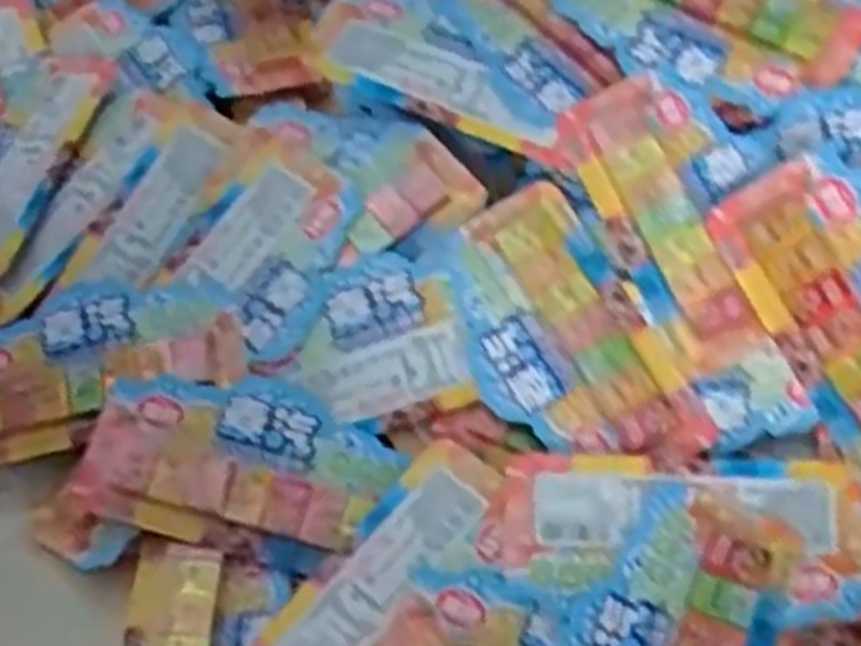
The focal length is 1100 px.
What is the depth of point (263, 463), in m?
0.49
